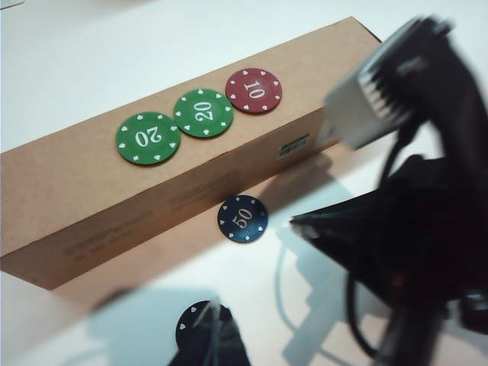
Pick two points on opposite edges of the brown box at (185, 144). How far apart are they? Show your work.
True size ~ 9.1 cm
Edges: (163, 90), (210, 207)
Apparent size = sqrt((210 - 163)**2 + (207 - 90)**2) = 126 px
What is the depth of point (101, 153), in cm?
21.0
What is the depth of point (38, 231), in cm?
18.7
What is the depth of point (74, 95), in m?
0.310
